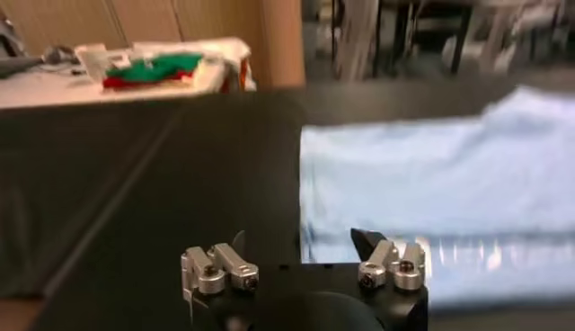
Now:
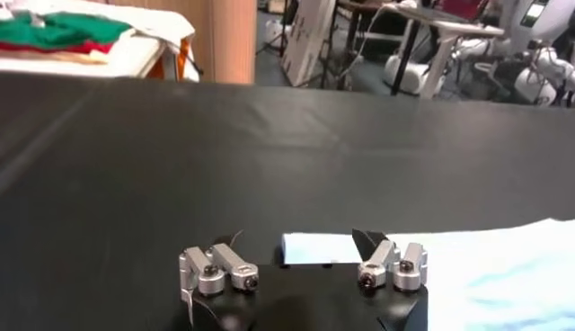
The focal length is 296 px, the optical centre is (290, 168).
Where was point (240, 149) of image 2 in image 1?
[285, 128]
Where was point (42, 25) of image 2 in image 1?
[150, 65]
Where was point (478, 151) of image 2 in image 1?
[481, 111]
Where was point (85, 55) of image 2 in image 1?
[178, 80]
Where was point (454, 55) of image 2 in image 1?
[513, 29]
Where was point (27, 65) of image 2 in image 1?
[145, 93]
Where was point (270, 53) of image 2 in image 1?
[323, 60]
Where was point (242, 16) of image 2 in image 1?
[290, 31]
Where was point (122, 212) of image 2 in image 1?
[214, 167]
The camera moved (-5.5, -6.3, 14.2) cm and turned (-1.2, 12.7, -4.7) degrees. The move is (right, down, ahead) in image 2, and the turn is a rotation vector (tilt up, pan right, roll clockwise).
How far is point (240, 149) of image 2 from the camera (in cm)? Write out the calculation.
Same point in image 1: (285, 128)
Lens distortion: small
Without the rotation = (285, 128) rotated by (1.2, -12.7, 4.7) degrees = (222, 117)
Disparity in y = 117 − 149 = -32 px
Pixels from centre = 117 − 168 = -51 px
Depth = (focal length × move down − pixels from centre × move ahead) / disparity = (296 × (-6.3) − (-51) × 14.2) / (-32) = (-1864.8 − (-724.2)) / (-32) = -1140.6 / (-32) = 35.6 cm
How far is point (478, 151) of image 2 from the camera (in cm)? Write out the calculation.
Same point in image 1: (481, 111)
Lens distortion: small
Without the rotation = (481, 111) rotated by (1.2, -12.7, 4.7) degrees = (403, 123)
Disparity in x = 403 − 478 = -75 px
Pixels from centre = 403 − 290 = 113 px
Depth = (focal length × move right − pixels from centre × move ahead) / disparity = (296 × (-5.5) − 113 × 14.2) / (-75) = (-1628 − 1604.6) / (-75) = -3232.6 / (-75) = 43.1 cm
